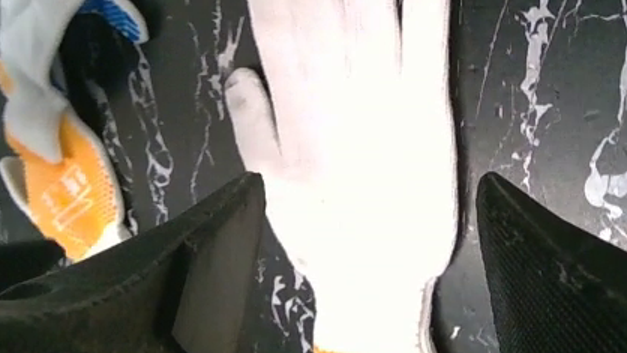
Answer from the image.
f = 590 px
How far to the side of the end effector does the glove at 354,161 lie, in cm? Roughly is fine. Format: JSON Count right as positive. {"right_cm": -1}
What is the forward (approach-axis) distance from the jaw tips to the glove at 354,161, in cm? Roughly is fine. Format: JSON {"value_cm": 8}
